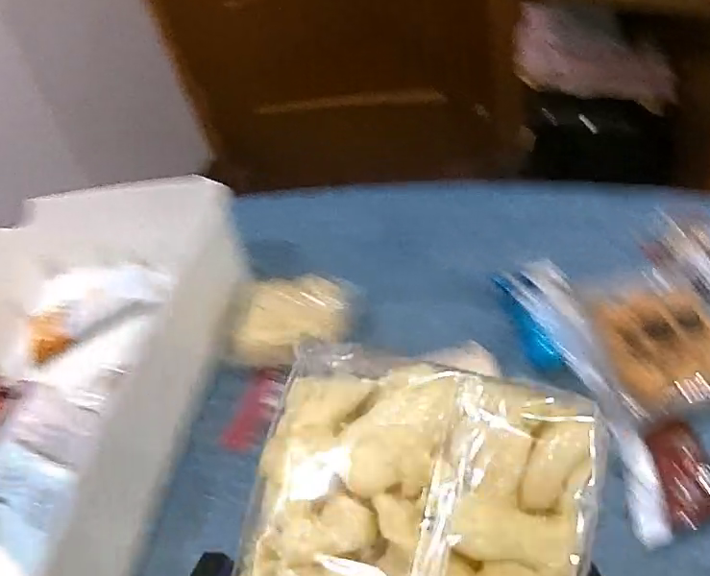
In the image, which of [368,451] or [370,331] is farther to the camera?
[370,331]

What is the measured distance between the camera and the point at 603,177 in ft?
3.435

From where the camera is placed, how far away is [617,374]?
11.25 inches

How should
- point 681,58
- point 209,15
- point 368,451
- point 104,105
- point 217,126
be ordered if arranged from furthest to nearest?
point 217,126 → point 209,15 → point 104,105 → point 681,58 → point 368,451

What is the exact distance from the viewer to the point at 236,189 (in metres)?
1.731

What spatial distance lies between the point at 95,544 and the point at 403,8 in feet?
4.431

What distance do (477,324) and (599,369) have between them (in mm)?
97

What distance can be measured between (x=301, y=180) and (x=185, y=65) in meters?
0.482

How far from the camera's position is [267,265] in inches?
18.03

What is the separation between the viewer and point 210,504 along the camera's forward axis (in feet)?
1.074

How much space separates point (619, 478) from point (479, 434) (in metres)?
0.225

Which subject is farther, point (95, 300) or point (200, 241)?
point (95, 300)

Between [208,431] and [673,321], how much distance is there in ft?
0.957

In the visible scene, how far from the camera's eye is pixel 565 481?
10.1cm

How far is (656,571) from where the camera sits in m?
0.244

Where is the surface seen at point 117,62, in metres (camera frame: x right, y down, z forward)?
(-0.583, -0.581, 1.306)

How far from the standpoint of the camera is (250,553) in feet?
0.350

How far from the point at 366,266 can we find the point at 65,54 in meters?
1.098

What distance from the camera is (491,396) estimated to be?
0.111 metres

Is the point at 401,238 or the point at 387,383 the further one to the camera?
the point at 401,238

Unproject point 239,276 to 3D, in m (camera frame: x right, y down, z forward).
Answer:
(-0.084, -0.010, 0.428)

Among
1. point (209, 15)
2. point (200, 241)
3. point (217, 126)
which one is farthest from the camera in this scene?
point (217, 126)

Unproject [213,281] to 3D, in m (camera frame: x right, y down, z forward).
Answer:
(-0.095, -0.006, 0.390)
